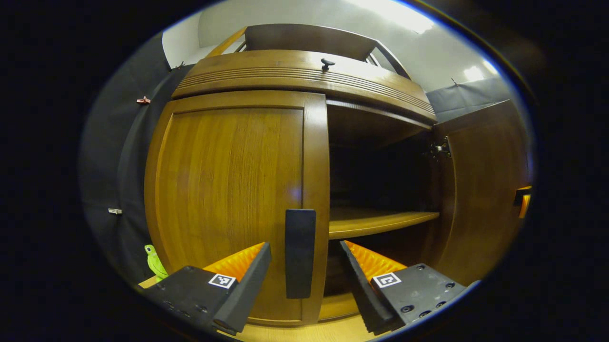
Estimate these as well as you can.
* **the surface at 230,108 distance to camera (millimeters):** 175
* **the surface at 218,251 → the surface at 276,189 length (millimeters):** 125
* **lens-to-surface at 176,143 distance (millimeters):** 156
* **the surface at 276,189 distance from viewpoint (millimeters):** 173
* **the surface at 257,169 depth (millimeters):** 172
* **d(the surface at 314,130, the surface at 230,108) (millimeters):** 121
